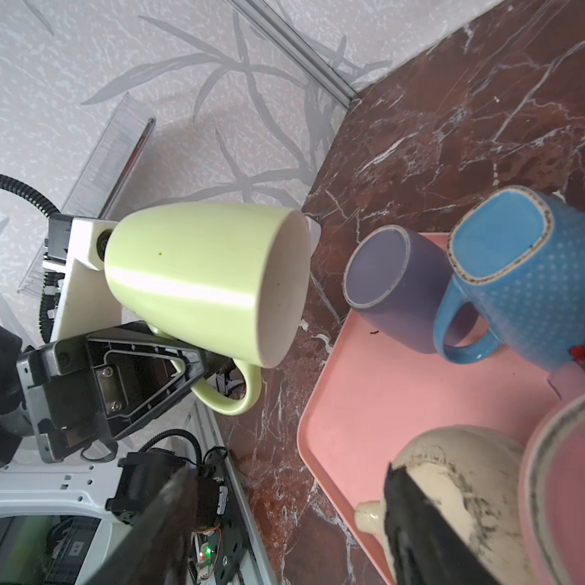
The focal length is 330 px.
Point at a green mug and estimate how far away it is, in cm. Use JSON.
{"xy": [205, 266], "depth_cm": 15.5}
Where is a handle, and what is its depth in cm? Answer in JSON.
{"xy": [465, 354], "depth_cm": 24.9}
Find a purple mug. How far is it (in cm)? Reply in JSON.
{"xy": [397, 275], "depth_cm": 25.1}
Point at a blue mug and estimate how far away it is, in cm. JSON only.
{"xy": [553, 279], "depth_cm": 15.9}
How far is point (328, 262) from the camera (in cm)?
52.8
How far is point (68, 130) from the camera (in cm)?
60.9
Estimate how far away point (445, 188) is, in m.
0.374
